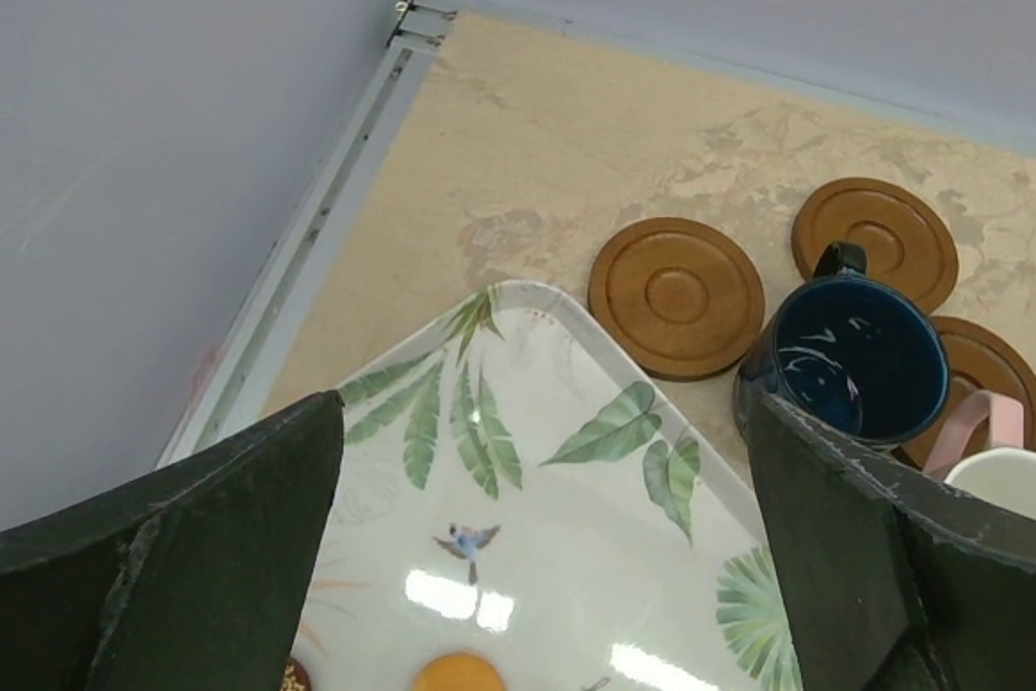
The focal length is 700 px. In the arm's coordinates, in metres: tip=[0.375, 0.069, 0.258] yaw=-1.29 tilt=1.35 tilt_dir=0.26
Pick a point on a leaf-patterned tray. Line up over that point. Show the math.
Leaf-patterned tray: at (536, 519)
Going straight down, the gripper lands at: (526, 567)
Offset right in the picture ≈ 0.005 m
Offset up in the picture ≈ 0.024 m
Picture right, in the arm's axes = (cos(yaw), sin(yaw)) = (cos(-1.29), sin(-1.29)) = (0.277, -0.961)
Picture up, in the arm's axes = (-sin(yaw), cos(yaw)) = (0.961, 0.277)
Move = offset right × picture right + offset up × picture up = 0.005 × (0.277, -0.961) + 0.024 × (0.961, 0.277) = (0.024, 0.002) m
Goal = tip + move = (0.375, 0.069) + (0.024, 0.002) = (0.399, 0.071) m
Length of the move = √(0.024² + 0.002²) = 0.024 m
Lined up to begin with (within 0.02 m)? 0.024 ≥ 0.02, so no
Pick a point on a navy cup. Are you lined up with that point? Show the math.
Navy cup: at (848, 351)
Going straight down, the gripper lands at: (526, 567)
Offset right in the picture ≈ 0.176 m
Offset up in the picture ≈ 0.108 m
Picture right, in the arm's axes = (cos(yaw), sin(yaw)) = (cos(-1.29), sin(-1.29)) = (0.277, -0.961)
Picture up, in the arm's axes = (-sin(yaw), cos(yaw)) = (0.961, 0.277)
Move = offset right × picture right + offset up × picture up = 0.176 × (0.277, -0.961) + 0.108 × (0.961, 0.277) = (0.153, -0.139) m
Goal = tip + move = (0.375, 0.069) + (0.153, -0.139) = (0.528, -0.070) m
Length of the move = √(0.153² + (-0.139)²) = 0.207 m
Lined up (within 0.02 m)? 0.207 ≥ 0.02, so no
